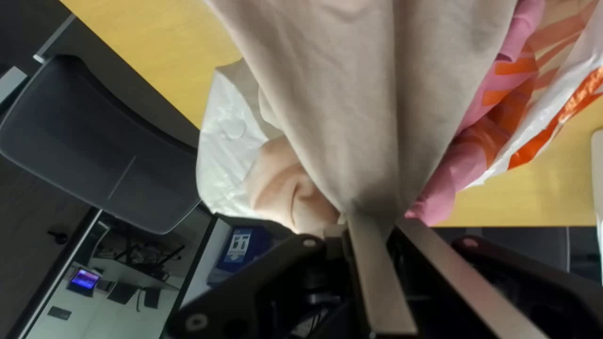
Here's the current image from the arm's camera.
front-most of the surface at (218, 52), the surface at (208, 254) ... The surface at (218, 52).
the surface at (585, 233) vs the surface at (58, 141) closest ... The surface at (58, 141).
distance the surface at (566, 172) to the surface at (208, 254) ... 309.2 cm.
